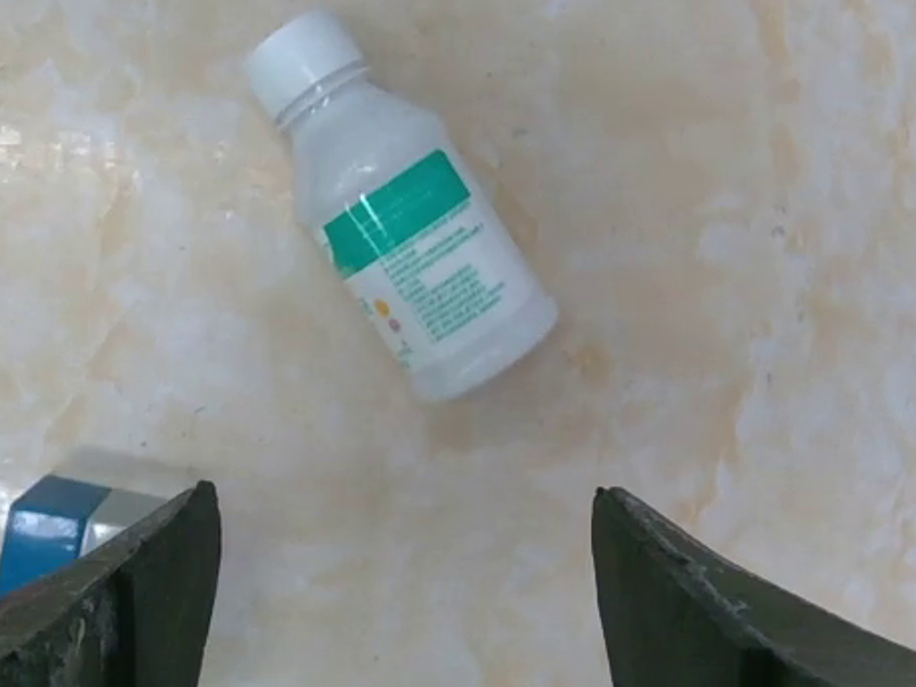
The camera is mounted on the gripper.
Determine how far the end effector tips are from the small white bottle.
Estimated at 8.7 cm.

